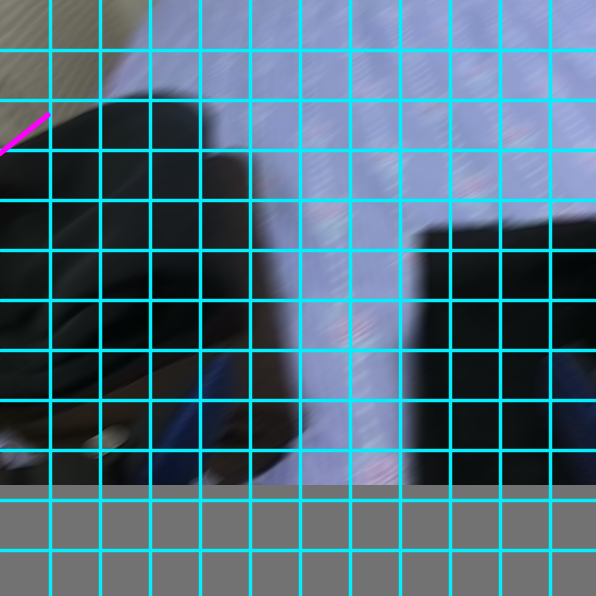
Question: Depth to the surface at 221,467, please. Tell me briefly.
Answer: Depth: 0.230m.

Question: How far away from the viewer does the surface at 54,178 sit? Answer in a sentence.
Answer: It's roughly 0.235m from the lens.

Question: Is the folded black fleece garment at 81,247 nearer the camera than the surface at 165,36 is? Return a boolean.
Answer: true

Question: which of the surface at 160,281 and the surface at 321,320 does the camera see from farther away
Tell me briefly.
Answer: Probably the surface at 321,320.

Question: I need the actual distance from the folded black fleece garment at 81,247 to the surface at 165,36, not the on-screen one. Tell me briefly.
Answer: About 0.583m, straight-line.

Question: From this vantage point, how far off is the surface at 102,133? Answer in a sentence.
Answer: The depth is 0.243m.

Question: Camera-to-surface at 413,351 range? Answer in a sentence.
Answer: It's about 0.244m away.

